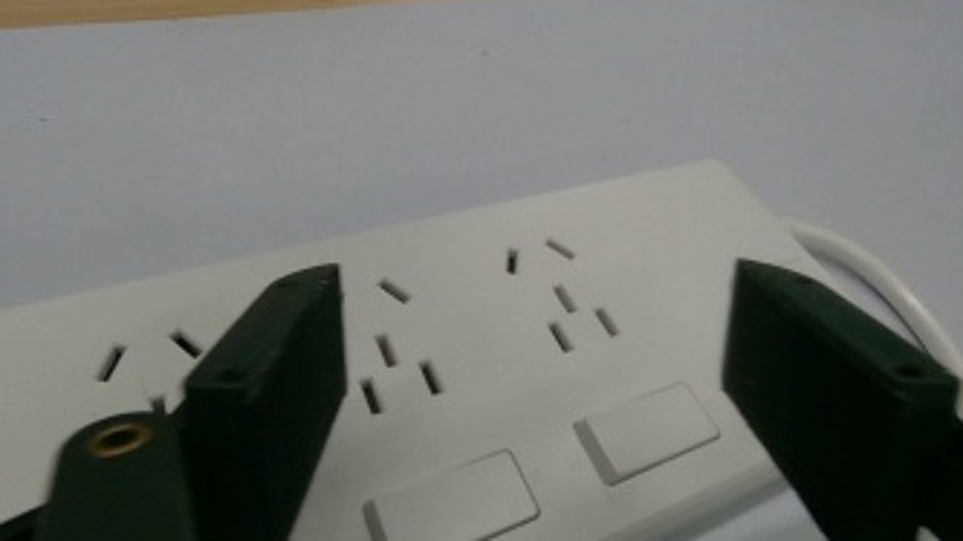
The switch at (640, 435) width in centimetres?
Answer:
roughly 1.3 centimeters
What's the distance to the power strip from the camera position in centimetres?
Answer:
roughly 12.3 centimeters
